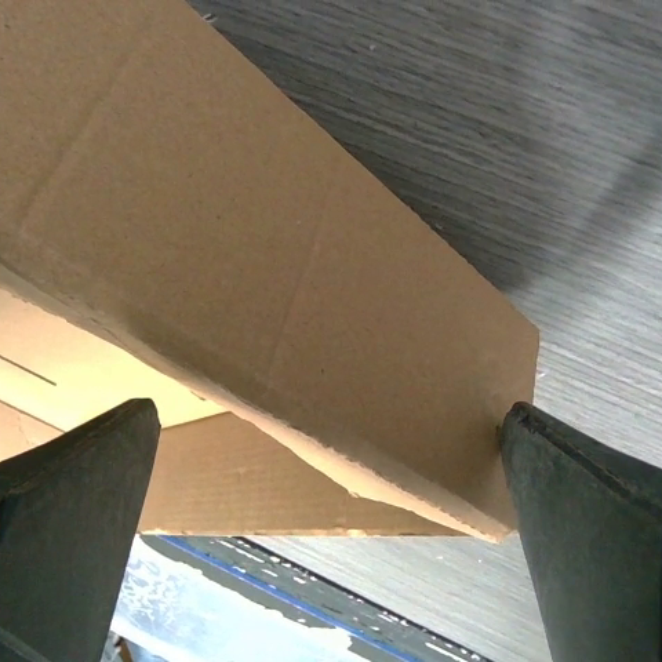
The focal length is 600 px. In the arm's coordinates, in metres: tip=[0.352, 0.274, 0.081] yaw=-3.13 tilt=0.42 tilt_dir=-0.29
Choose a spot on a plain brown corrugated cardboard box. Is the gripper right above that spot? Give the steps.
Plain brown corrugated cardboard box: at (61, 168)
Going straight down, the gripper lands at: (407, 262)
Error right in the picture ≈ -0.030 m
Error up in the picture ≈ 0.073 m
Picture right, in the arm's axes = (cos(yaw), sin(yaw)) = (cos(-3.13), sin(-3.13)) = (-1.000, -0.012)
Picture up, in the arm's axes = (-sin(yaw), cos(yaw)) = (0.012, -1.000)
Move = error right × picture right + error up × picture up = -0.030 × (-1.000, -0.012) + 0.073 × (0.012, -1.000) = (0.031, -0.073) m
Goal = tip + move = (0.352, 0.274) + (0.031, -0.073) = (0.383, 0.201) m
Length of the move = √(0.031² + (-0.073)²) = 0.079 m
Lined up (within 0.02 m)? 0.079 ≥ 0.02, so no
